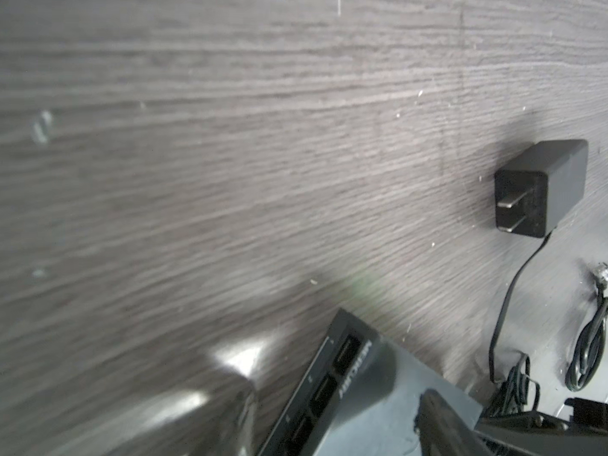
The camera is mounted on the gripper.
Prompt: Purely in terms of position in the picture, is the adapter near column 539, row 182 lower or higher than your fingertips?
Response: higher

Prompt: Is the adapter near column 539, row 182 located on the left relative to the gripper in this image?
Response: no

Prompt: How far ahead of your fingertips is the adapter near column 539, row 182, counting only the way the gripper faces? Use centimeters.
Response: 7.6

